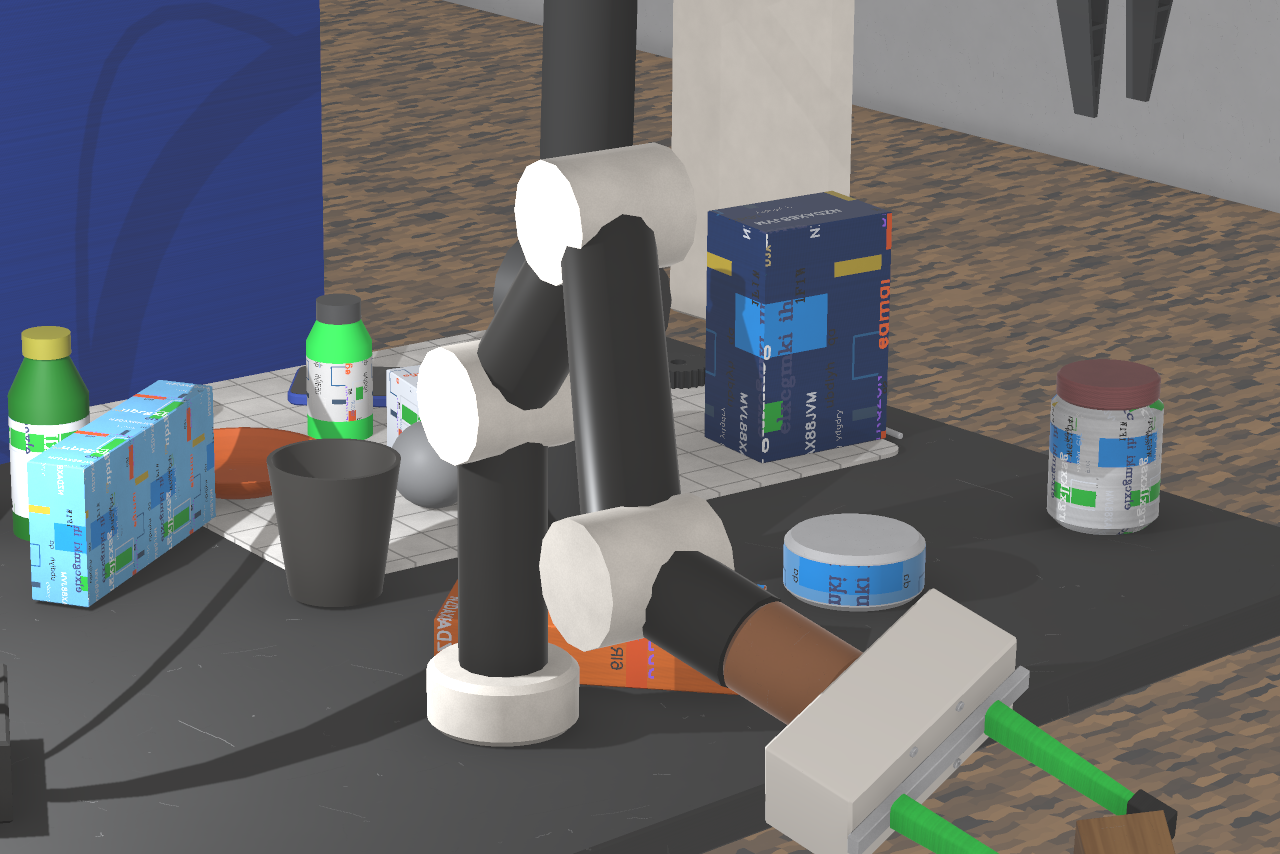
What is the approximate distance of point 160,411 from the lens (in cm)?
246.7

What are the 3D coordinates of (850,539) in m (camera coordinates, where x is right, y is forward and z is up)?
(0.126, 2.418, -0.067)

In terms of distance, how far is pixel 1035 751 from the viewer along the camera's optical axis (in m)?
1.834

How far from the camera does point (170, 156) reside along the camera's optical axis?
122.68 inches

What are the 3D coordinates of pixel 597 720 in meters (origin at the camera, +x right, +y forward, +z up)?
(-0.023, 2.234, -0.162)

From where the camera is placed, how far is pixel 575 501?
2.377m

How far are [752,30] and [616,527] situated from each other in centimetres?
335.7

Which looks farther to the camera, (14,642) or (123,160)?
(123,160)

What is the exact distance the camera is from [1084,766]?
182.0 centimetres

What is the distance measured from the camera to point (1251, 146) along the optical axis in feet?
19.545

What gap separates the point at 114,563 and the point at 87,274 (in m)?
0.710

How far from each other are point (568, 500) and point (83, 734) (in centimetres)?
33.6

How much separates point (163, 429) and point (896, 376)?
275.9 cm

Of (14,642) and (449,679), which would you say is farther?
(14,642)

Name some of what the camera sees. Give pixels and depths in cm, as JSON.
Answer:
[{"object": "bottle", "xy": [339, 371], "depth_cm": 267.5}, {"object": "cup", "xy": [334, 517], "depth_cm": 236.7}]

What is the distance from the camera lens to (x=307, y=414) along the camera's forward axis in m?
2.703

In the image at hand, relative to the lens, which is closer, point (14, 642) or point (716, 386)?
point (14, 642)

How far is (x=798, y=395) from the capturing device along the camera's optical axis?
2658mm
